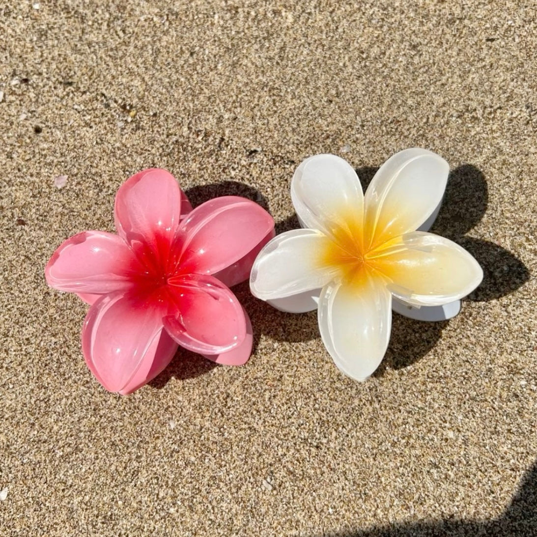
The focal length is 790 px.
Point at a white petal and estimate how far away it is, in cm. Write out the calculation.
Position in the image: (427, 269)
Opposite edges: (370, 258), (480, 279)
Span in pixels = sqrt((480 - 370)^2 + (279 - 258)^2) = 112 px
Real span: about 3.7 cm
Depth = focal length * real span / span in pixels = 790 * 3.7 / 112 = 26.1 cm
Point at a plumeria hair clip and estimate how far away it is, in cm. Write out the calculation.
Position in the image: (366, 255)
Opposite edges: (318, 318), (443, 160)
Span in pixels = sqrt((443 - 318)^2 + (318 - 160)^2) = 201 px
Real span: about 6.8 cm
Depth = focal length * real span / span in pixels = 790 * 6.8 / 201 = 26.7 cm
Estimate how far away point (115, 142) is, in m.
0.32
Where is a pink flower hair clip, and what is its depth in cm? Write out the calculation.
Position in the image: (162, 280)
Opposite edges: (85, 359), (241, 198)
Span in pixels = sqrt((241 - 85)^2 + (359 - 198)^2) = 224 px
Real span: about 7.6 cm
Depth = focal length * real span / span in pixels = 790 * 7.6 / 224 = 26.8 cm
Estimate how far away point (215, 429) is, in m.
0.30
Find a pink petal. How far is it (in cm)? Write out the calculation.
Position in the image: (124, 342)
Opposite edges: (110, 295), (138, 386)
Span in pixels = sqrt((138 - 110)^2 + (386 - 295)^2) = 95 px
Real span: about 3.2 cm
Depth = focal length * real span / span in pixels = 790 * 3.2 / 95 = 26.6 cm
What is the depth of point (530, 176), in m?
0.30
